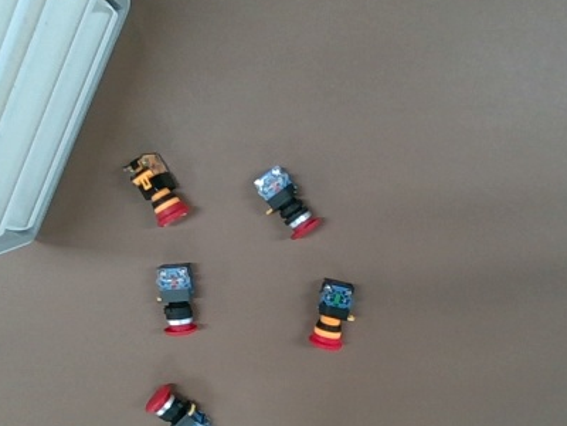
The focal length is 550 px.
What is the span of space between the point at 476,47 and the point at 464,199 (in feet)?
0.531

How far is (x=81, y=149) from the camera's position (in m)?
0.613

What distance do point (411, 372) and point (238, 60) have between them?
0.407 meters

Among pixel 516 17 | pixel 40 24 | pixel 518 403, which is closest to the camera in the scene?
pixel 40 24

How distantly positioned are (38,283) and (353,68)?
16.91 inches

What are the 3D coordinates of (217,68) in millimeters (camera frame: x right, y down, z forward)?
(-71, -153, 603)

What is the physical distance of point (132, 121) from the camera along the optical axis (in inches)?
24.00

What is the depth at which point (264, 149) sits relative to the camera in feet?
2.008

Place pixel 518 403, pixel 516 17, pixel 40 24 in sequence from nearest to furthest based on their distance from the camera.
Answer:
1. pixel 40 24
2. pixel 516 17
3. pixel 518 403

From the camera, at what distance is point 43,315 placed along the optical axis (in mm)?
634

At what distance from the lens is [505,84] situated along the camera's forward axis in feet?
1.981

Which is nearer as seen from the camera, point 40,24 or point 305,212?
point 40,24

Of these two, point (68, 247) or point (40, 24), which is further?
point (68, 247)

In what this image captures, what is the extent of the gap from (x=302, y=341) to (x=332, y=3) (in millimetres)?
373

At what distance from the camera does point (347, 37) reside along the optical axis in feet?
1.966

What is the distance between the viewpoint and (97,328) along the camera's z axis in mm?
636

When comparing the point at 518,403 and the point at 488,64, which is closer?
the point at 488,64

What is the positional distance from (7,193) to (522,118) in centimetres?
53.8

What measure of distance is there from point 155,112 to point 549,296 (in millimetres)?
493

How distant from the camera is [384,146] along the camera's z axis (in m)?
0.611

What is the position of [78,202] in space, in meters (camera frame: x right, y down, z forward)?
(-0.230, -0.011, 0.620)

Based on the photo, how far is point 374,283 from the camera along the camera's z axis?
2.061 feet

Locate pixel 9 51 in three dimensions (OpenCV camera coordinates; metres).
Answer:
(-0.199, -0.116, 0.406)
